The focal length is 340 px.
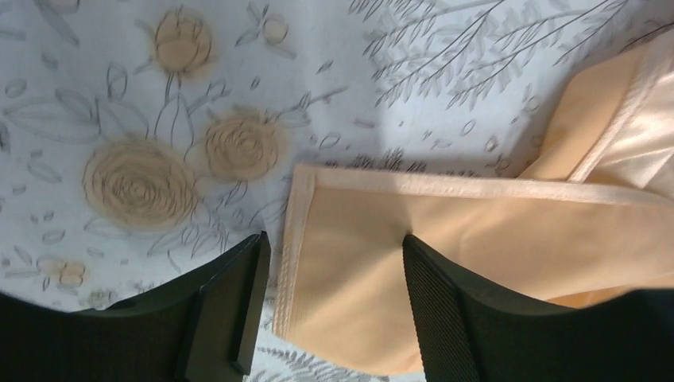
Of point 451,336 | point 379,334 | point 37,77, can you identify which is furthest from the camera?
point 379,334

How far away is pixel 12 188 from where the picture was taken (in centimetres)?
11.8

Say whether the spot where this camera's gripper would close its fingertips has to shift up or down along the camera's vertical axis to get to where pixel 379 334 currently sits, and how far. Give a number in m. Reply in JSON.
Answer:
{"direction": "down", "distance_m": 0.051}

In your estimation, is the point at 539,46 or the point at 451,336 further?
the point at 539,46

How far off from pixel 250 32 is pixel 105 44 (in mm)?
44

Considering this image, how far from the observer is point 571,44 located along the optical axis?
5.33 inches

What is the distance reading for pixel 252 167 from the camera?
0.437ft

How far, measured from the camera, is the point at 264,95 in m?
0.121

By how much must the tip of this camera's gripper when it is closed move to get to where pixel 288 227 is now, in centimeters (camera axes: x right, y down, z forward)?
(-1.9, -0.5, -0.4)

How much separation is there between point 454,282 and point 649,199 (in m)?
0.124

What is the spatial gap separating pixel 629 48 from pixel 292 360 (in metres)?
0.221

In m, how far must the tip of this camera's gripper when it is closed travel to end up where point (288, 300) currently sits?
0.037

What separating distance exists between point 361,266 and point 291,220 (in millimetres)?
37

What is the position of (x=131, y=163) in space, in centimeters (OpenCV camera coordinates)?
(-7.5, -1.1, 12.3)

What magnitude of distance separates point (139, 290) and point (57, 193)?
5.4 centimetres

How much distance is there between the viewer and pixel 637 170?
0.154 m

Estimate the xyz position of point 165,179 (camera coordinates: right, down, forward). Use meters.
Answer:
(-0.065, -0.006, 0.128)

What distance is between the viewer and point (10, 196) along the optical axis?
4.71 inches

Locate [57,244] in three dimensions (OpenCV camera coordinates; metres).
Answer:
(-0.110, 0.020, 0.132)

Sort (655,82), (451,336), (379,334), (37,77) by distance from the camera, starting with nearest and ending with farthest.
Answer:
(451,336), (37,77), (655,82), (379,334)

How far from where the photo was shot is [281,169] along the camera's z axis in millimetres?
136

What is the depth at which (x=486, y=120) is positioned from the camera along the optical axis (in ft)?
0.475

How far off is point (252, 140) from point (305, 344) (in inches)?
4.08

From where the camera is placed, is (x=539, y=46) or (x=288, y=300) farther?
(x=288, y=300)

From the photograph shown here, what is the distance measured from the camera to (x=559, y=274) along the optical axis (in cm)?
15.4

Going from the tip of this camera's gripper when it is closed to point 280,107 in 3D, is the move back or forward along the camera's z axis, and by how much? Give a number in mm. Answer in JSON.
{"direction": "back", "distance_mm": 25}

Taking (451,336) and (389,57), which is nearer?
(451,336)
